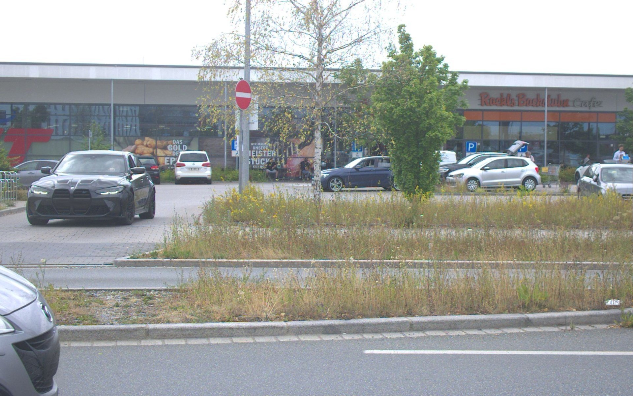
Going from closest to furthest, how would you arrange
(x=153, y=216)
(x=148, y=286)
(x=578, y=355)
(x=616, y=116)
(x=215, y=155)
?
(x=578, y=355) → (x=148, y=286) → (x=153, y=216) → (x=215, y=155) → (x=616, y=116)

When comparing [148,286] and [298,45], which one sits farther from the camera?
[298,45]

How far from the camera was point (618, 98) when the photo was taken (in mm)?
72431

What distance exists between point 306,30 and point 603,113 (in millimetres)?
52422

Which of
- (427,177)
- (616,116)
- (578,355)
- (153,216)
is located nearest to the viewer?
(578,355)

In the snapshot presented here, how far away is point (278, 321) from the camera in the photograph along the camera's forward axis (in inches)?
367

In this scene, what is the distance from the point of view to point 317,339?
355 inches

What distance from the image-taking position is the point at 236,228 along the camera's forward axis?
1737 centimetres

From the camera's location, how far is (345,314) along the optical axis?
9.62 metres

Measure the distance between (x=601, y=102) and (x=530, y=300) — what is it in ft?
213

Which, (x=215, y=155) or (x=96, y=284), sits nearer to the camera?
(x=96, y=284)

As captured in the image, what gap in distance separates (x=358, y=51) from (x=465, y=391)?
17914mm

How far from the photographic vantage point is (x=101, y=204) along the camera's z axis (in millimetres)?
20733

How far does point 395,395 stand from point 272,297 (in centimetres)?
328

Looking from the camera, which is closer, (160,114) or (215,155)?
(215,155)

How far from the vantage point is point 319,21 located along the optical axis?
22022 millimetres

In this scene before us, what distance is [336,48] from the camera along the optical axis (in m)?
22.3

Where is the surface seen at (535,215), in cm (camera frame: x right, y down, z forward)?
(427, 42, 2184)

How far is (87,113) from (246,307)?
195ft

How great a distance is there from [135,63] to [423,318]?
55.6m

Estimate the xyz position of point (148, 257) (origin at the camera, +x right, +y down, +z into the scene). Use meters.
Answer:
(-2.28, 0.87, 15.51)

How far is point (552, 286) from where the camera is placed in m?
10.4

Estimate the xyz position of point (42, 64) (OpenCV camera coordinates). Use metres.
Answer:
(-15.10, -7.12, 62.69)
